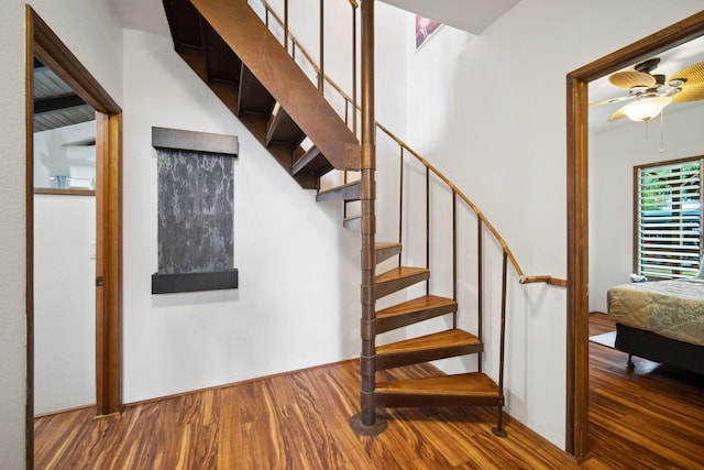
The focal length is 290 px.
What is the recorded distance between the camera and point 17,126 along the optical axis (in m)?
1.04

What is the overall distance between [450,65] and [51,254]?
3.41 metres

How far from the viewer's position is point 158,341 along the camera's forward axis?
87.8 inches

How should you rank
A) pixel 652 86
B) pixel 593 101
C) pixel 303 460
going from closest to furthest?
pixel 303 460
pixel 652 86
pixel 593 101

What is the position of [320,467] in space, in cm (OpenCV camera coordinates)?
(-17, 125, 158)

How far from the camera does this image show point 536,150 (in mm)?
1850

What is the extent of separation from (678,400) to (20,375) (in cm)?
384

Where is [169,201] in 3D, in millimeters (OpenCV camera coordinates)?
(-1394, -253, 2256)

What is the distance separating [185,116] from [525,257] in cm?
269

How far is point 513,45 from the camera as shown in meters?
2.00

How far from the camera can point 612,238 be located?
4398 mm

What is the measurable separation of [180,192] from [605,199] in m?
5.59

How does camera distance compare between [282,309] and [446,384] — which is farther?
[282,309]

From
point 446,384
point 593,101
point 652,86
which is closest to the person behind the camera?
point 446,384

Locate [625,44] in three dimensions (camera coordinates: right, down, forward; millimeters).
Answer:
(1315, -916, 1417)

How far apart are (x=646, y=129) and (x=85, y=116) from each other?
6.46 metres

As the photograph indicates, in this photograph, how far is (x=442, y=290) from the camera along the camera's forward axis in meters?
2.68

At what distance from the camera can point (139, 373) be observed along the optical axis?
218cm

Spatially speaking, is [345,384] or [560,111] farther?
[345,384]

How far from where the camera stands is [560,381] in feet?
5.65

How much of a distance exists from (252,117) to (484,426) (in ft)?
9.21

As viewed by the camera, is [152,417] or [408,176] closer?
[152,417]

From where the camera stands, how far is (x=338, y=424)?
1939 millimetres
